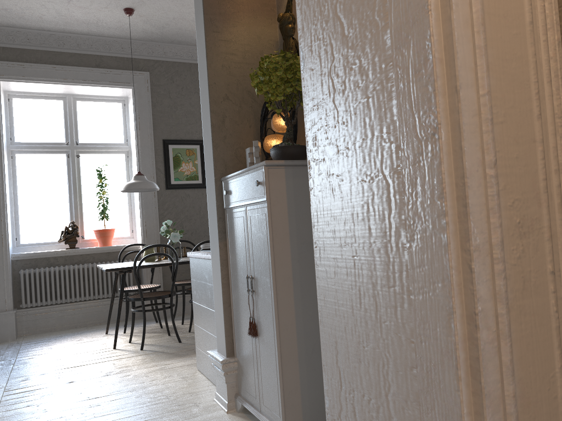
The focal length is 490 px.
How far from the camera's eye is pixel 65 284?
5572 millimetres

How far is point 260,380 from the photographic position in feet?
7.76

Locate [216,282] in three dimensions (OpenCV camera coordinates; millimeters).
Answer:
(-491, 411, 2792)

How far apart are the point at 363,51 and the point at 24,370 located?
4.15 metres

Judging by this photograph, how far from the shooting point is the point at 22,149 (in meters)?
5.59

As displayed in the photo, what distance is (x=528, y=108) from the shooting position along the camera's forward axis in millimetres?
658

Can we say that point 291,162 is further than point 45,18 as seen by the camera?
No

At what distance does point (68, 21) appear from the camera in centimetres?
509

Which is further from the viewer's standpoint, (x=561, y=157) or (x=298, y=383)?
(x=298, y=383)

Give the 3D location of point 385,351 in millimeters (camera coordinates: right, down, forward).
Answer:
(129, 218, 749)

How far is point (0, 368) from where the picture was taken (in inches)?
156

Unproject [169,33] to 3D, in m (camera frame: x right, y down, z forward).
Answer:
(-1.53, -2.04, 5.60)

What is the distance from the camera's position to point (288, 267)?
7.16 ft

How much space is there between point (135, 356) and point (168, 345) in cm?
35

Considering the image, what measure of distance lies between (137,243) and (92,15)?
8.13ft

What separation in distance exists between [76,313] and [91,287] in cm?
34

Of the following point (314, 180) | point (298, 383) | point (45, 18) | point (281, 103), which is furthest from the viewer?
point (45, 18)

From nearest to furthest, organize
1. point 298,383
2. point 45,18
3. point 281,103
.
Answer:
1. point 298,383
2. point 281,103
3. point 45,18

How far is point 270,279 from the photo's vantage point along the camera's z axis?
219 cm

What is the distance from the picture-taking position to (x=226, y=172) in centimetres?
275

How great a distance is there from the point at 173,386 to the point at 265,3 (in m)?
2.50

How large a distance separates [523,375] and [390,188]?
303 millimetres

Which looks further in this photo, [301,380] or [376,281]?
[301,380]
